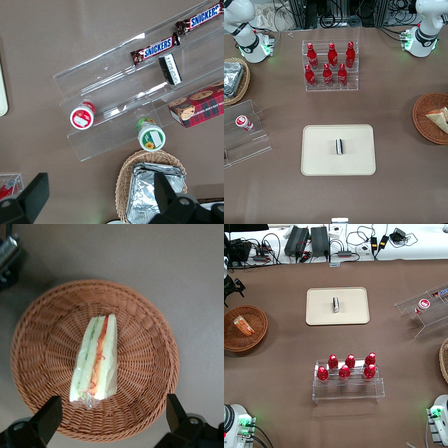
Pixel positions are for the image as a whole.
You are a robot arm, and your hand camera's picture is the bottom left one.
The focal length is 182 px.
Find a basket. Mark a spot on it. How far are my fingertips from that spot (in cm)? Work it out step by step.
Where the fingertips would meet: at (125, 396), depth ≈ 16.3 cm
Basket: at (142, 317), depth ≈ 32.5 cm
Ahead = object depth − fingertip depth = 32.5 − 16.3 = 16.2 cm
Right of the fingertips ≈ 1.9 cm
Down from the fingertips ≈ -9.0 cm
Straight-line distance = √(ahead² + right² + down²) = √(16.2² + 1.9² + (-9.0)²) = 18.6 cm
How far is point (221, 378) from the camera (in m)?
0.372
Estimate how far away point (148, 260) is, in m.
0.337
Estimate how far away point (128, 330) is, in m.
0.343
